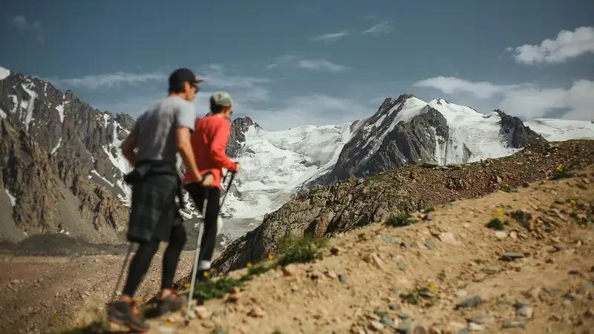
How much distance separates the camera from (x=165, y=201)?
5449 mm

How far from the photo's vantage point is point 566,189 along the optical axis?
477 inches

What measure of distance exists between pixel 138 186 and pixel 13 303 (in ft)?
212

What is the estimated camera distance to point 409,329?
622 centimetres

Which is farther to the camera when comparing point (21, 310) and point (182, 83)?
point (21, 310)

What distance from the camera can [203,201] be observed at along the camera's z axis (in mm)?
6293

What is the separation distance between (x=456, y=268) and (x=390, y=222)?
7.22ft

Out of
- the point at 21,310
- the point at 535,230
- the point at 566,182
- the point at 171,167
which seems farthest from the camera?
the point at 21,310

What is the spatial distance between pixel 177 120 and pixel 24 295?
6904cm

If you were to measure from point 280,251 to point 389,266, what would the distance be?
17.3 feet

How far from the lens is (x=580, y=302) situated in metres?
6.21

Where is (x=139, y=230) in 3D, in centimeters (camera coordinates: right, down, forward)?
(-201, 81, 523)

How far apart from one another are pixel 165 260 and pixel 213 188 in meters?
1.24

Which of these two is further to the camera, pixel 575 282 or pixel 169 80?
pixel 575 282

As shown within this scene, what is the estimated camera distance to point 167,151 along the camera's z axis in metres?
5.55

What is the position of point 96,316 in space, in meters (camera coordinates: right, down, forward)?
(-3.09, 2.30, 6.30)

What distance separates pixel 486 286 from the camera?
7551 mm

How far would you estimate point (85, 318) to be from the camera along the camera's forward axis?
19.8ft

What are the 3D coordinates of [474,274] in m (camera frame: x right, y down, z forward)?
(3.54, 2.15, 8.18)

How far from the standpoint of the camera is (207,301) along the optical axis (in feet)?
21.3

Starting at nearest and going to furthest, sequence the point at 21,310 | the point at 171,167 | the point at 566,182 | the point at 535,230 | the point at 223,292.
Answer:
the point at 171,167 → the point at 223,292 → the point at 535,230 → the point at 566,182 → the point at 21,310

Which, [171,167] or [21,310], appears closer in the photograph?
[171,167]

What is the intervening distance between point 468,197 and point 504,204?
9.27 m
